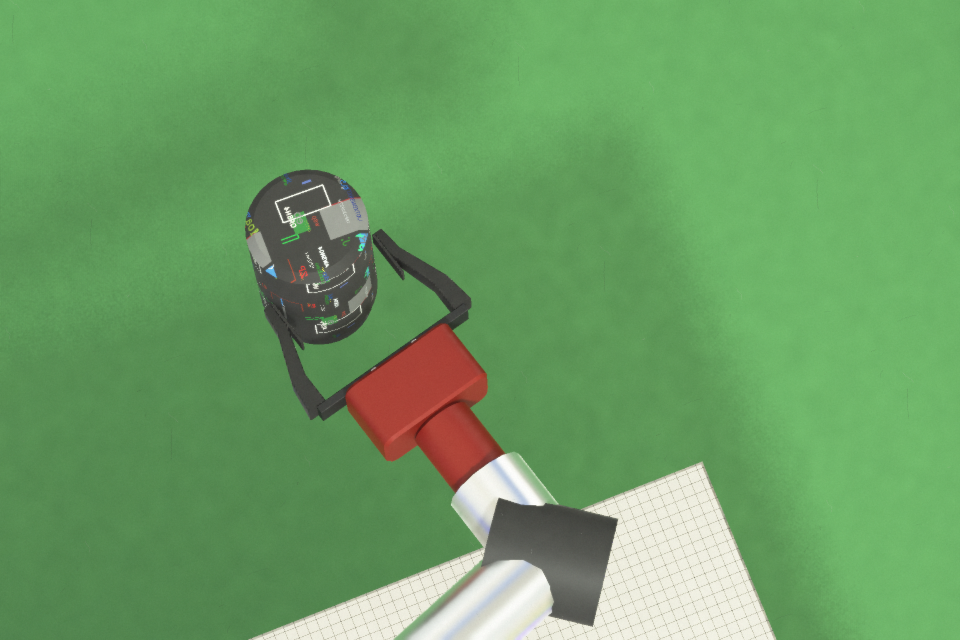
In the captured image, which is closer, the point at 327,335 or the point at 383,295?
the point at 327,335

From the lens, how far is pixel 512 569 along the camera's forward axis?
2241mm

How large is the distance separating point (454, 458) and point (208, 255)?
954mm

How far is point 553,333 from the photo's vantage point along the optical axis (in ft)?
10.438

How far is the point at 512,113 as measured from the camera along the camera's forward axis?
3.229 meters

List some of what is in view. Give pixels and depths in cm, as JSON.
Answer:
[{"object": "jar", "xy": [313, 254], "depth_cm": 228.9}]

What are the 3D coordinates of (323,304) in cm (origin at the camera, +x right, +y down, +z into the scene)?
(-10.8, -1.1, 232.8)

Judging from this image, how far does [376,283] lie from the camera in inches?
94.33

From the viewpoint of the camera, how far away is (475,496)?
7.462ft

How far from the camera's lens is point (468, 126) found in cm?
322.6

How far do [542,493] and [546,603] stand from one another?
0.077m

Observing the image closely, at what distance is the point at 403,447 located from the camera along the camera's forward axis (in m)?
2.319

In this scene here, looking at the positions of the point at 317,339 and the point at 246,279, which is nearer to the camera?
the point at 317,339

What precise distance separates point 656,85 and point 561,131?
102 mm

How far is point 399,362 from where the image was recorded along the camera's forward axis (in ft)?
7.573

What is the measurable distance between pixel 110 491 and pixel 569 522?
0.980 metres

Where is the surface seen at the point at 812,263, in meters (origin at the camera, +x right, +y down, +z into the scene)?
(0.314, -0.053, 3.195)

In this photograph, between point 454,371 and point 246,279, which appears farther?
point 246,279
